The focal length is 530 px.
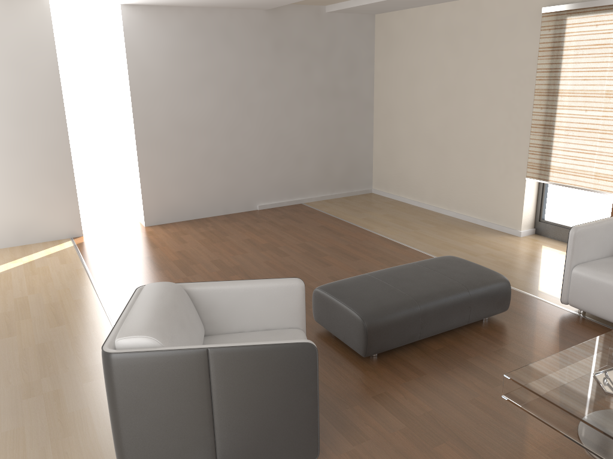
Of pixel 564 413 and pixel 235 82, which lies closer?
pixel 564 413

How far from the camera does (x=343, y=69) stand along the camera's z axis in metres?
7.28

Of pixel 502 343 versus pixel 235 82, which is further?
pixel 235 82

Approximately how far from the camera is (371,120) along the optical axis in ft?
25.3

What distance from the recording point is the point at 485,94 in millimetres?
5879

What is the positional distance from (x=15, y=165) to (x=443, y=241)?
15.1 feet

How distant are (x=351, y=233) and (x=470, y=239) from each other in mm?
1287

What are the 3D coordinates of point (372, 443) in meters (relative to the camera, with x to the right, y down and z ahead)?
(0.32, 1.05, 2.61)

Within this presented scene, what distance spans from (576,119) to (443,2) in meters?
2.23

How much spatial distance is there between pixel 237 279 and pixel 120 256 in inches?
56.9

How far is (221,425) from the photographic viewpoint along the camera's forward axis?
232 centimetres

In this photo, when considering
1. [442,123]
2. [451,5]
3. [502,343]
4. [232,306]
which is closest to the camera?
[232,306]

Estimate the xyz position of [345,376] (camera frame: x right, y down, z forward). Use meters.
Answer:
(0.24, 0.88, 3.18)

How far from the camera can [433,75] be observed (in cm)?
653

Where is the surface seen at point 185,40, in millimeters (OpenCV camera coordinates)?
(-1400, -2192, 6162)

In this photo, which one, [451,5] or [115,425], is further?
[451,5]

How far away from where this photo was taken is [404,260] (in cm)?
510

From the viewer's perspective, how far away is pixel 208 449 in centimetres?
235

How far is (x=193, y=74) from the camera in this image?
629 cm

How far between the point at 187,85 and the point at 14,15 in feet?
6.08

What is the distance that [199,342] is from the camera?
271cm

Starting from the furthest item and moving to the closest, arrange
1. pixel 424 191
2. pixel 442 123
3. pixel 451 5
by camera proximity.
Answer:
pixel 424 191 → pixel 442 123 → pixel 451 5

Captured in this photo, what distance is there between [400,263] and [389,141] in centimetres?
293
